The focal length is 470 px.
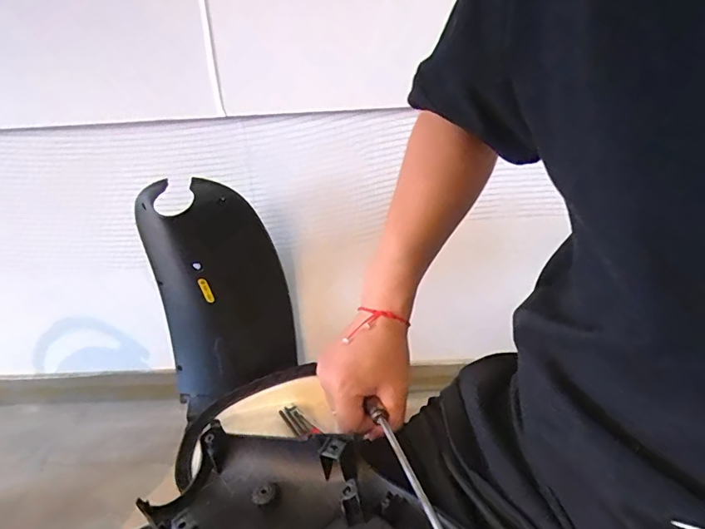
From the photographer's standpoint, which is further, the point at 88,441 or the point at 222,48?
the point at 88,441

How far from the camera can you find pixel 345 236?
106.6cm

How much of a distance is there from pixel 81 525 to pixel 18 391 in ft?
1.69

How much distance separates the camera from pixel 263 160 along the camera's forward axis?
1011 mm

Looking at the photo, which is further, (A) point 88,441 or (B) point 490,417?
(A) point 88,441

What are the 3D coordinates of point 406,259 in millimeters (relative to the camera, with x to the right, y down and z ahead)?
(49, -4, 426)

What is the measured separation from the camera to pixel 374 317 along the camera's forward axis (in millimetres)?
422

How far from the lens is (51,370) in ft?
3.83

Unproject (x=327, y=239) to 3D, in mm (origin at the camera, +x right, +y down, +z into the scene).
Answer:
(-55, -55, 1059)

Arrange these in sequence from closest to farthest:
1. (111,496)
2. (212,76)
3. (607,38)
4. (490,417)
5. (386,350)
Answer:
(607,38) < (490,417) < (386,350) < (111,496) < (212,76)

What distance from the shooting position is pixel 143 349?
122.0 centimetres

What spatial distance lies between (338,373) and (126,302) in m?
0.95

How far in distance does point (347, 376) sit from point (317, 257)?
2.212 ft

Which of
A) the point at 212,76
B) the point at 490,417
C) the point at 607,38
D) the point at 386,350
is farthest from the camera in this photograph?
the point at 212,76

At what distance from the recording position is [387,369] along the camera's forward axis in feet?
1.32

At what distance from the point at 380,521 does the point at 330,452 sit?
0.179ft

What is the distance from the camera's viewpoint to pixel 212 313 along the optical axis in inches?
39.84

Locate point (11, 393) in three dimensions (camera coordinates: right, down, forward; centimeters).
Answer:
(-87.0, 32.9, 119.5)

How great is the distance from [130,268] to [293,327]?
412mm

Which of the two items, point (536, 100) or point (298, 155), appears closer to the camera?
point (536, 100)

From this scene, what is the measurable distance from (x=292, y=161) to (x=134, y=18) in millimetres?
404

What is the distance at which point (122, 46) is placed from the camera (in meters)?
0.68

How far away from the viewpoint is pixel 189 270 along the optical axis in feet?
3.01
